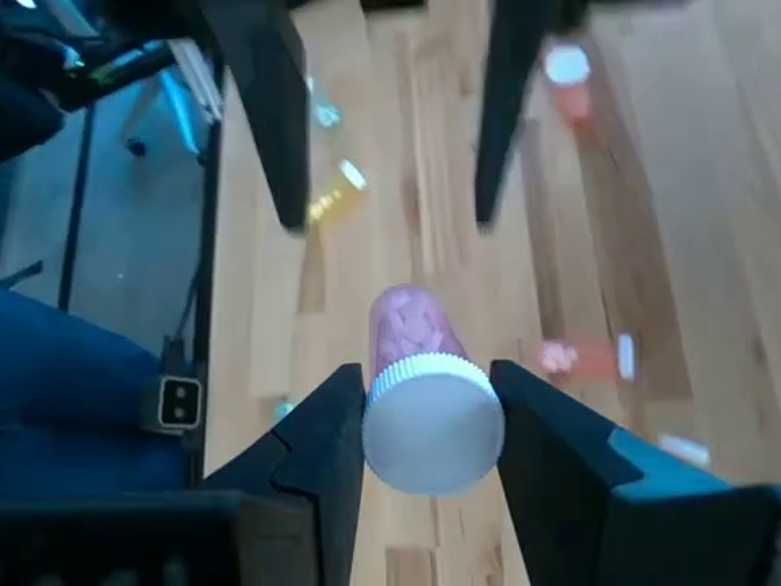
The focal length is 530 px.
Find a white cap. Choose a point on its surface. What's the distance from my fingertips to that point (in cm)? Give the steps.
Where the fingertips would meet: at (433, 383), depth ≈ 10.9 cm
White cap: at (433, 417), depth ≈ 9.2 cm
Ahead = object depth − fingertip depth = 9.2 − 10.9 = -1.7 cm
Right of the fingertips ≈ -0.2 cm
Down from the fingertips ≈ 0.3 cm
Total distance = √(ahead² + right² + down²) = √((-1.7)² + (-0.2)² + 0.3²) = 1.7 cm
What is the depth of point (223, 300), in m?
0.516
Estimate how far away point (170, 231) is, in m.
1.755
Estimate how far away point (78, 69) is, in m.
0.687
